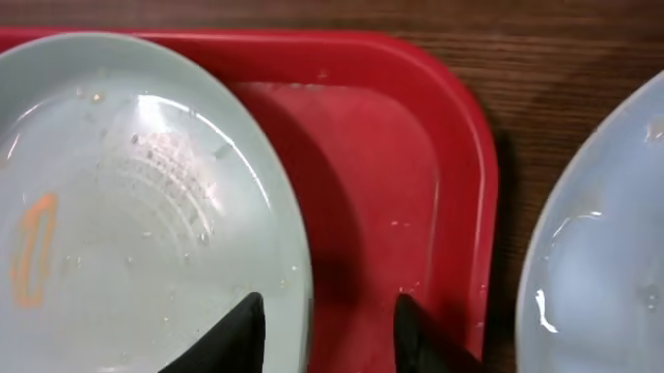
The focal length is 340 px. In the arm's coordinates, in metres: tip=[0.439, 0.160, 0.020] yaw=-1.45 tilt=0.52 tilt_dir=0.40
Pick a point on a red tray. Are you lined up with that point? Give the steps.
Red tray: at (367, 114)
Where the gripper would land: (340, 287)
Offset right in the picture ≈ 0.011 m
Offset up in the picture ≈ 0.062 m
Picture right, in the arm's axes = (cos(yaw), sin(yaw)) = (cos(-1.45), sin(-1.45)) = (0.121, -0.993)
Picture up, in the arm's axes = (-sin(yaw), cos(yaw)) = (0.993, 0.121)
Move = offset right × picture right + offset up × picture up = 0.011 × (0.121, -0.993) + 0.062 × (0.993, 0.121) = (0.063, -0.003) m
New position = tip + move = (0.439, 0.160) + (0.063, -0.003) = (0.502, 0.157) m
Length of the move = √(0.063² + (-0.003)²) = 0.063 m
Lined up (within 0.02 m)? 0.063 ≥ 0.02, so no
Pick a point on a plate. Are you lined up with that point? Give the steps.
Plate: at (153, 229)
Where the gripper would land: (340, 287)
Offset right in the picture ≈ -0.071 m
Offset up in the picture ≈ 0.020 m
Picture right, in the arm's axes = (cos(yaw), sin(yaw)) = (cos(-1.45), sin(-1.45)) = (0.121, -0.993)
Picture up, in the arm's axes = (-sin(yaw), cos(yaw)) = (0.993, 0.121)
Move = offset right × picture right + offset up × picture up = -0.071 × (0.121, -0.993) + 0.020 × (0.993, 0.121) = (0.011, 0.073) m
New position = tip + move = (0.439, 0.160) + (0.011, 0.073) = (0.450, 0.233) m
Length of the move = √(0.011² + 0.073²) = 0.074 m
Lined up (within 0.02 m)? 0.074 ≥ 0.02, so no
